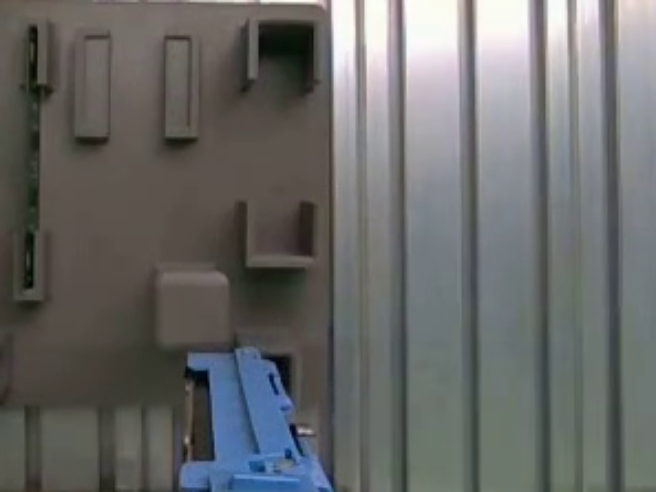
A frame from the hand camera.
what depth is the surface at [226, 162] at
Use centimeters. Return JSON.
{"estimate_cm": 45.9}

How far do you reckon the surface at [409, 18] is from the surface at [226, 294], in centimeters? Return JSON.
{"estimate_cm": 22.5}

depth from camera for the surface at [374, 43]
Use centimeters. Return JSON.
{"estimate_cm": 48.1}

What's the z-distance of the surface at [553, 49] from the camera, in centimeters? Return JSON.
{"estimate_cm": 49.9}

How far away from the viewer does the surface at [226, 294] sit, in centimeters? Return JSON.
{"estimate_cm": 33.1}

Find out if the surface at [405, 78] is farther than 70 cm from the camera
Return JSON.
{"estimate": false}

